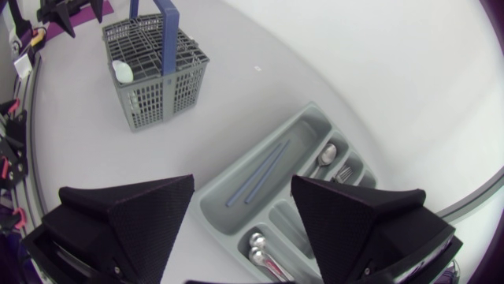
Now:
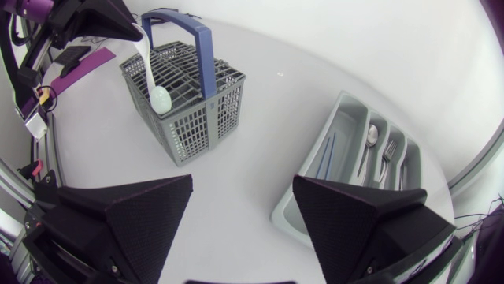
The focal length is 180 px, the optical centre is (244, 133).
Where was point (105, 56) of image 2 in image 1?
[105, 9]
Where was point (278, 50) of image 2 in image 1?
[268, 45]
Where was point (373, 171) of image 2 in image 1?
hidden
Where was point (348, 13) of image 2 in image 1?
[349, 30]
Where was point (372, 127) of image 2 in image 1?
[332, 147]
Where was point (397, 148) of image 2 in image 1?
[351, 176]
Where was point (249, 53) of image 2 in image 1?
[237, 40]
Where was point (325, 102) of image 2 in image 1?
[292, 108]
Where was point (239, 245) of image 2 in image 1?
hidden
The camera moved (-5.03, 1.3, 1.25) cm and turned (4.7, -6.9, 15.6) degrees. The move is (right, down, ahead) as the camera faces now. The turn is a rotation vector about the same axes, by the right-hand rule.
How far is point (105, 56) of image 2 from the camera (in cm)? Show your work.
Same point in image 1: (105, 9)
Lens distortion: too large to triangulate
Estimated depth ≈ 55.6 cm
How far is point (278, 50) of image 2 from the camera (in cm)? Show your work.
Same point in image 1: (268, 45)
Lens distortion: too large to triangulate
Estimated depth ≈ 63.7 cm
